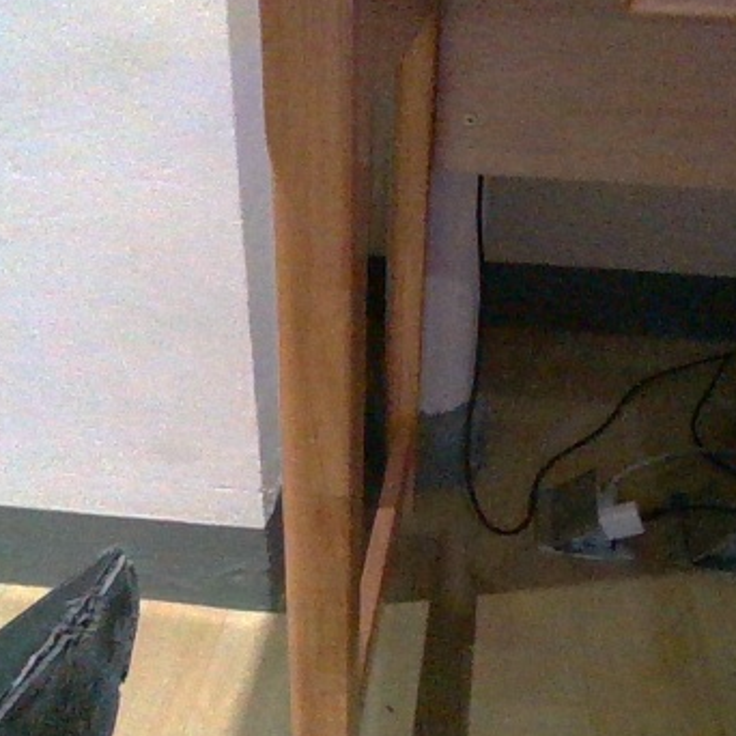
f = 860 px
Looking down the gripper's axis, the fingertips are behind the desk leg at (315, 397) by 27.6 centimeters.
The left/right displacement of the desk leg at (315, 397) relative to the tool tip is 4.8 centimeters left.
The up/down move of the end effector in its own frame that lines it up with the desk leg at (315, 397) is 12.8 centimeters down.
